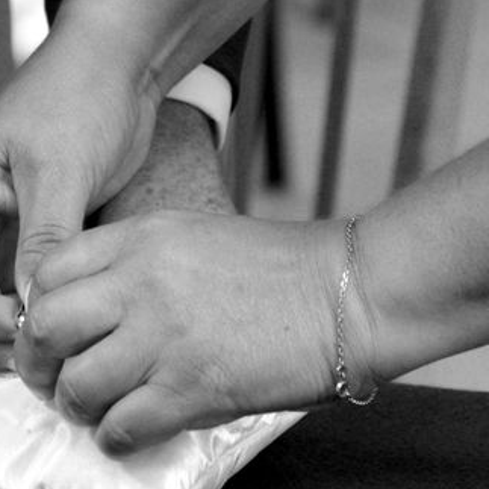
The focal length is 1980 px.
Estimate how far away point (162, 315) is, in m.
0.654
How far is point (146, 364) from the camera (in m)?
0.658
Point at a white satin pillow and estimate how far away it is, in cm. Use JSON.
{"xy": [43, 465], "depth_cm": 67.7}
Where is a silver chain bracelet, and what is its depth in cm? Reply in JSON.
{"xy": [339, 323], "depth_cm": 64.1}
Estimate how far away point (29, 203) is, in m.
0.750
